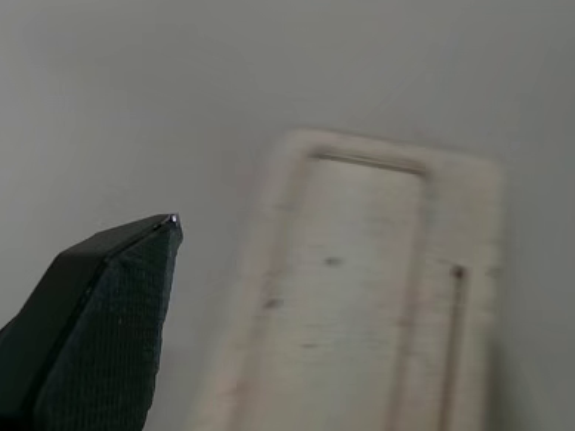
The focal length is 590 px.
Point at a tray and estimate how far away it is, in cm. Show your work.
Position in the image: (359, 332)
Edge pixels: (219, 338), (490, 374)
Apparent size = √((490 − 219)² + (374 − 338)²) = 273 px
Physical size ≈ 6.1 cm
Depth = focal length × physical size ÷ apparent size = 590 × 6.1 ÷ 273 = 13.2 cm
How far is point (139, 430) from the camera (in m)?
0.080
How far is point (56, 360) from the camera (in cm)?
6.0
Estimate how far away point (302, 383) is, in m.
0.128
